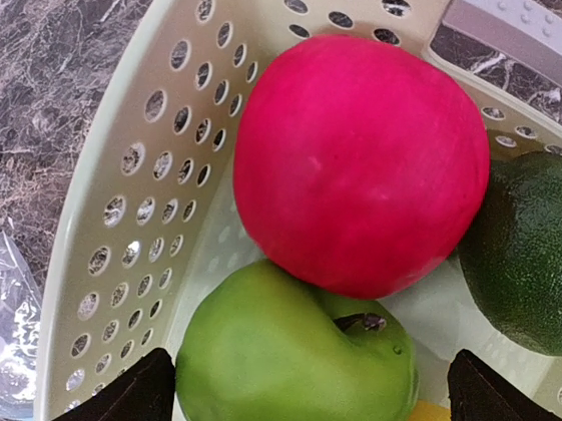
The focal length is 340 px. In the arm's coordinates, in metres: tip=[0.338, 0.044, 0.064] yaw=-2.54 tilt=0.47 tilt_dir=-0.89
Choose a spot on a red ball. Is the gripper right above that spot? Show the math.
Red ball: pixel (356, 163)
Going straight down, the gripper lands at: (312, 373)
Gap right in the picture ≈ 0.011 m
Gap up in the picture ≈ 0.059 m
Picture right, in the arm's axes = (cos(yaw), sin(yaw)) = (cos(-2.54), sin(-2.54)) = (-0.824, -0.566)
Picture up, in the arm's axes = (-sin(yaw), cos(yaw)) = (0.566, -0.824)
Move = gap right * picture right + gap up * picture up = 0.011 * (-0.824, -0.566) + 0.059 * (0.566, -0.824) = (0.024, -0.055) m
New position = tip + move = (0.338, 0.044) + (0.024, -0.055) = (0.362, -0.011) m
Distance to move = sqrt(0.024^2 + (-0.055)^2) = 0.060 m
Lined up (within 0.02 m)? 0.060 >= 0.02, so no
